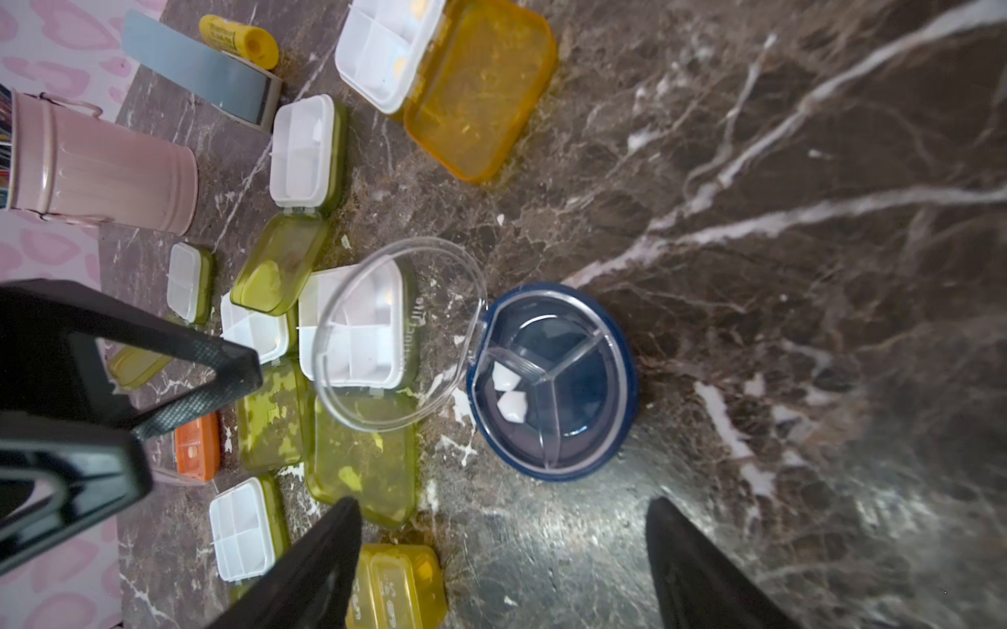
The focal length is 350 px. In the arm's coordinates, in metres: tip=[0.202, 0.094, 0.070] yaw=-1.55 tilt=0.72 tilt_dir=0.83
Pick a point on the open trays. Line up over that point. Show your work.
Open trays: pixel (301, 152)
Where the gripper would land: (568, 459)
Gap right in the image ≈ -0.186 m
Gap up in the image ≈ 0.151 m
Image right, in the arm's axes = (cos(yaw), sin(yaw)) = (cos(-1.55), sin(-1.55)) = (0.021, -1.000)
Image up, in the arm's axes = (-sin(yaw), cos(yaw)) = (1.000, 0.021)
Move = gap right × image right + gap up × image up = -0.186 × (0.021, -1.000) + 0.151 × (1.000, 0.021) = (0.147, 0.189) m
Target = tip + move = (0.202, 0.094) + (0.147, 0.189) = (0.349, 0.283) m
Distance to move = √(0.147² + 0.189²) = 0.239 m
Lined up already (within 0.02 m)? 0.239 ≥ 0.02, so no
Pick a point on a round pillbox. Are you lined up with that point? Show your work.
Round pillbox: pixel (567, 392)
Where the gripper would land: (568, 459)
Gap right in the image ≈ -0.004 m
Gap up in the image ≈ 0.022 m
Image right, in the arm's axes = (cos(yaw), sin(yaw)) = (cos(-1.55), sin(-1.55)) = (0.021, -1.000)
Image up, in the arm's axes = (-sin(yaw), cos(yaw)) = (1.000, 0.021)
Move = gap right × image right + gap up × image up = -0.004 × (0.021, -1.000) + 0.022 × (1.000, 0.021) = (0.022, 0.004) m
Target = tip + move = (0.202, 0.094) + (0.022, 0.004) = (0.224, 0.098) m
Distance to move = √(0.022² + 0.004²) = 0.022 m
Lined up (within 0.02 m)? 0.022 ≥ 0.02, so no
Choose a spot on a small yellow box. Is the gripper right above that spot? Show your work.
Small yellow box: pixel (398, 588)
Where the gripper would land: (568, 459)
Gap right in the image ≈ -0.086 m
Gap up in the image ≈ -0.075 m
Image right, in the arm's axes = (cos(yaw), sin(yaw)) = (cos(-1.55), sin(-1.55)) = (0.021, -1.000)
Image up, in the arm's axes = (-sin(yaw), cos(yaw)) = (1.000, 0.021)
Move = gap right × image right + gap up × image up = -0.086 × (0.021, -1.000) + (-0.075) × (1.000, 0.021) = (-0.077, 0.084) m
Target = tip + move = (0.202, 0.094) + (-0.077, 0.084) = (0.125, 0.178) m
Distance to move = √((-0.077)² + 0.084²) = 0.114 m
Lined up (within 0.02 m)? 0.114 ≥ 0.02, so no
